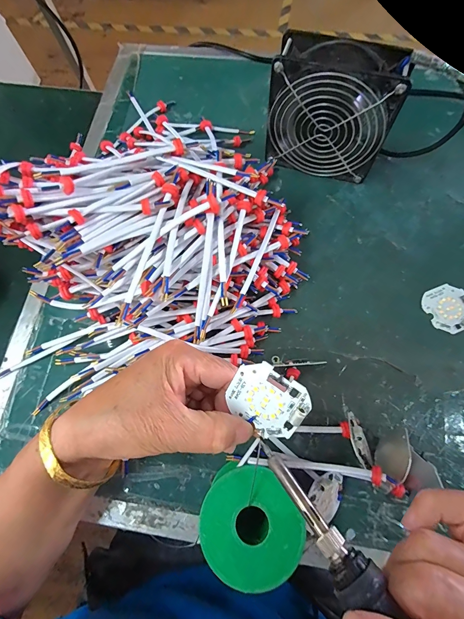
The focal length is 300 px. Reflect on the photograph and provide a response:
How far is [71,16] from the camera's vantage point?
5.529 feet

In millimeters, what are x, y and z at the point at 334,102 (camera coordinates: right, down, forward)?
(95, -192, 283)

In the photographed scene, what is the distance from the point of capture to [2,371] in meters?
0.306

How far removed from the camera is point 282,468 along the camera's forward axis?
172 millimetres

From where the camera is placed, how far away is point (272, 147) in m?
0.351

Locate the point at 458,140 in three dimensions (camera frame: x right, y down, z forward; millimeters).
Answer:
(279, -208, 376)

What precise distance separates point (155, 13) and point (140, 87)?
6.071ft

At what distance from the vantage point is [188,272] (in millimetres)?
275

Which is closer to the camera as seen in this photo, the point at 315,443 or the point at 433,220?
the point at 315,443

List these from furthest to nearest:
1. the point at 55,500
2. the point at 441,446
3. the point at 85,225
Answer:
1. the point at 441,446
2. the point at 85,225
3. the point at 55,500

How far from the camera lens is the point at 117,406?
0.574ft

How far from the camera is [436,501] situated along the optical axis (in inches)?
6.25

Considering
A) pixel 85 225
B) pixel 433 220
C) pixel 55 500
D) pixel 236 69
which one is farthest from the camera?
pixel 236 69

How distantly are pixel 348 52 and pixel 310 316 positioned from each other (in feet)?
0.766

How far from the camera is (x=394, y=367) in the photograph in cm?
29.2

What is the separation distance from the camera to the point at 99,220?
243 mm

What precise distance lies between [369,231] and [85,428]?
12.89 inches

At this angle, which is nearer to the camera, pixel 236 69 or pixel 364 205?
pixel 364 205

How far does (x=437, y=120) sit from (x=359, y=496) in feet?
1.432

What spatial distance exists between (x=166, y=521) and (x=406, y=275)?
0.328 m

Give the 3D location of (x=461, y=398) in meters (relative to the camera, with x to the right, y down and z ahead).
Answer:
(0.210, 0.082, 0.279)

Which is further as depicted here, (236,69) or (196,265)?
(236,69)

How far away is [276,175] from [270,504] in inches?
13.17
